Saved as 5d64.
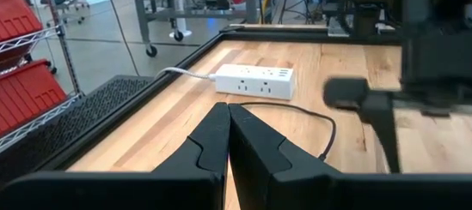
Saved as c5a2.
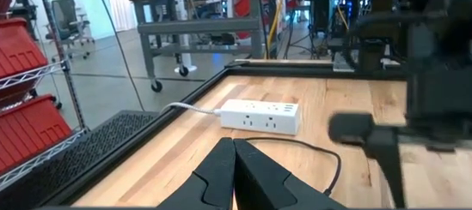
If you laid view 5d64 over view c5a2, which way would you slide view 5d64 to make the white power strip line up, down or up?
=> down
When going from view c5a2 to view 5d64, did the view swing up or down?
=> down
